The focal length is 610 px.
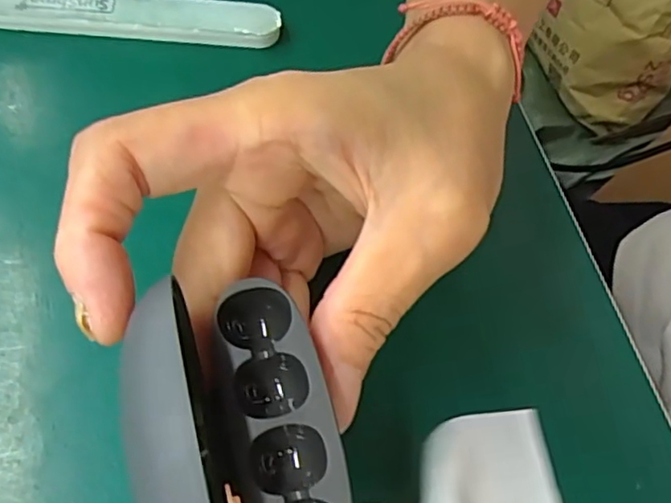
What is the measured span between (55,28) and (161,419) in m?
0.207

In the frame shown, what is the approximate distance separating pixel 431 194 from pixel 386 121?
2.1 centimetres

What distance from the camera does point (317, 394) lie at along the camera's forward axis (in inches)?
5.28

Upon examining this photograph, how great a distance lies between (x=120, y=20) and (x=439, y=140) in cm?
16.4

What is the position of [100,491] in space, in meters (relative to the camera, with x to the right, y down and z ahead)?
(-0.069, 0.070, 0.170)

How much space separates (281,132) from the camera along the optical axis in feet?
0.457

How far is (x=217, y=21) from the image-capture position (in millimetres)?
259

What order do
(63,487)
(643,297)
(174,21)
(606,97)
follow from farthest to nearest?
1. (606,97)
2. (643,297)
3. (174,21)
4. (63,487)

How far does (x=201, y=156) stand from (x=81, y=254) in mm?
34

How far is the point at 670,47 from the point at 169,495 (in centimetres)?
101.1

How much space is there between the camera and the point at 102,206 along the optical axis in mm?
125

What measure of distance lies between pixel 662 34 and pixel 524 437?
88.6 cm

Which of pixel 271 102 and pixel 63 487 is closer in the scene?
pixel 271 102

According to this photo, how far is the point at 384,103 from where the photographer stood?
0.498 ft

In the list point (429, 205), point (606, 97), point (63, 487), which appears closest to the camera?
point (429, 205)

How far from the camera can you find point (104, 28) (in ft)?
0.826

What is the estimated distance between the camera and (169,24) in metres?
0.253

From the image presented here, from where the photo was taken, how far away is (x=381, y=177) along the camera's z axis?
15.2cm

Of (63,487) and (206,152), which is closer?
(206,152)

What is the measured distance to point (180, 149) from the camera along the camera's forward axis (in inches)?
5.27

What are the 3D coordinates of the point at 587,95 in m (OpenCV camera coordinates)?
(0.376, -0.235, 0.966)

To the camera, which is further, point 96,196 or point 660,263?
point 660,263

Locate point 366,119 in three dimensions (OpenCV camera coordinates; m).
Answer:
(0.007, -0.032, 0.149)
